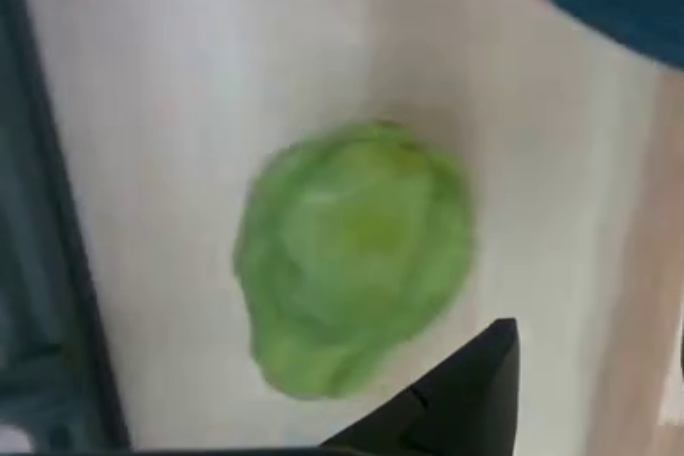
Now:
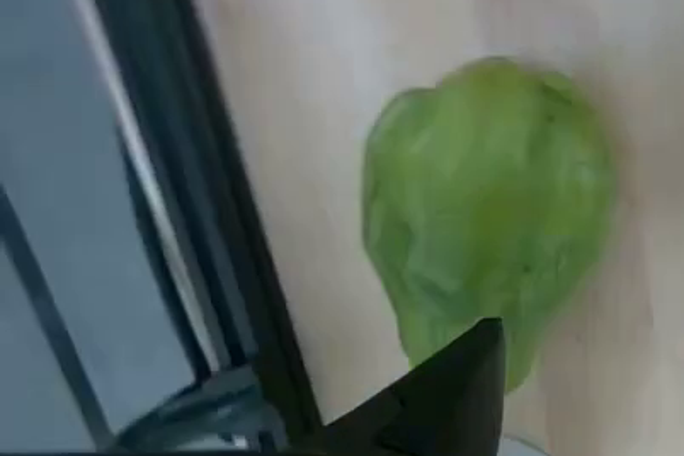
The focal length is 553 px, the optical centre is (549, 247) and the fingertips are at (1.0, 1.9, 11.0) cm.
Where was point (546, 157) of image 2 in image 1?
[433, 228]
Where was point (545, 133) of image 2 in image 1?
[435, 206]
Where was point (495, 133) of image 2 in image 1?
[395, 205]
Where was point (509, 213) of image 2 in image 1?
[395, 270]
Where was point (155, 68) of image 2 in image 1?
out of view
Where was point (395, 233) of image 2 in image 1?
[277, 266]
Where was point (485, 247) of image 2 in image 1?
[368, 295]
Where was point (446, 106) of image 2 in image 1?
[353, 174]
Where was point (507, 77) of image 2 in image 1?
[409, 158]
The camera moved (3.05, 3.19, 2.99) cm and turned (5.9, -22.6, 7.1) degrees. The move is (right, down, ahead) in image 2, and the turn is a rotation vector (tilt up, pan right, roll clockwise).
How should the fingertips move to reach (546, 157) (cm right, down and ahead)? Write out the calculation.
In image 1: (433, 228)
Lens distortion: small
Corrected for the turn = (433, 228) rotated by (-5.9, 22.6, -7.1) degrees = (656, 286)
Shift in y = 286 − 157 = 129 px
Pixels from centre = 286 − 247 = 39 px
Depth = (focal length × move down − pixels from centre × move ahead) / shift = (553 × 3.19 − 39 × 2.99) / 129 = (1764.07 − 116.61) / 129 = 1647.46 / 129 = 12.8 cm
Right of the camera = (x − centre x) × depth / focal length = (546 − 549) × 12.8 / 553 = -0.1 cm
Down from the camera = (y − centre y) × depth / focal length = (157 − 247) × 12.8 / 553 = -2.1 cm
From the fingertips = (right, down, depth) − fingertips = (-0.1, -2.1, 12.8) − (1.0, 1.9, 11.0) = (-1.1, -4.0, 1.8) cm
Between the fingers? no
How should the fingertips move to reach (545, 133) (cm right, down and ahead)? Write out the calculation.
In image 1: (435, 206)
Lens distortion: small
Corrected for the turn = (435, 206) rotated by (-5.9, 22.6, -7.1) degrees = (655, 264)
Shift in y = 264 − 133 = 131 px
Pixels from centre = 264 − 247 = 17 px
Depth = (focal length × move down − pixels from centre × move ahead) / shift = (553 × 3.19 − 17 × 2.99) / 131 = (1764.07 − 50.83) / 131 = 1713.24 / 131 = 13.1 cm
Right of the camera = (x − centre x) × depth / focal length = (545 − 549) × 13.1 / 553 = -0.1 cm
Down from the camera = (y − centre y) × depth / focal length = (133 − 247) × 13.1 / 553 = -2.7 cm
From the fingertips = (right, down, depth) − fingertips = (-0.1, -2.7, 13.1) − (1.0, 1.9, 11.0) = (-1.1, -4.6, 2.1) cm
Between the fingers? no
